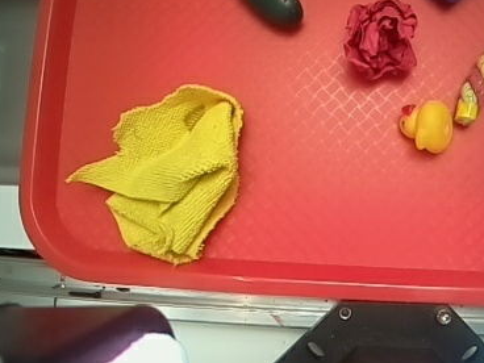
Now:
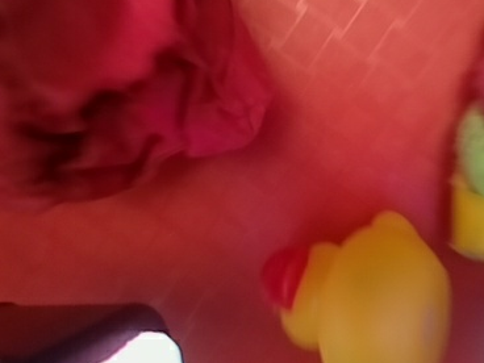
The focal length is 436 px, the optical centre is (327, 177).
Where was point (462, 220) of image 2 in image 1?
[458, 109]
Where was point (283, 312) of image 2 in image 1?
[407, 116]
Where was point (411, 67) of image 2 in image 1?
[450, 71]
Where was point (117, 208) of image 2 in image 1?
[356, 90]
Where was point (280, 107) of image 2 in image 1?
[411, 73]
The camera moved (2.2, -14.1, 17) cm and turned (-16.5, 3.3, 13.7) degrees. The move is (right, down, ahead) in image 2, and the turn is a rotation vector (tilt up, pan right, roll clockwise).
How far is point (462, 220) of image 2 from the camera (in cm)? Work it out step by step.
Match in image 1: (458, 109)
Lens distortion: small
Without the rotation = (458, 109) rotated by (16.5, -3.3, -13.7) degrees = (406, -56)
Disparity in y = -56 − 220 = -276 px
Pixels from centre = -56 − 177 = -233 px
Depth = (focal length × move down − pixels from centre × move ahead) / disparity = (436 × (-14.1) − (-233) × 17) / (-276) = (-6147.6 − (-3961)) / (-276) = -2186.6 / (-276) = 7.9 cm
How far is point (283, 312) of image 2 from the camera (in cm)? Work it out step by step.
Match in image 1: (407, 116)
Lens distortion: small
Without the rotation = (407, 116) rotated by (16.5, -3.3, -13.7) degrees = (354, -35)
Disparity in y = -35 − 312 = -347 px
Pixels from centre = -35 − 177 = -212 px
Depth = (focal length × move down − pixels from centre × move ahead) / disparity = (436 × (-14.1) − (-212) × 17) / (-347) = (-6147.6 − (-3604)) / (-347) = -2543.6 / (-347) = 7.3 cm
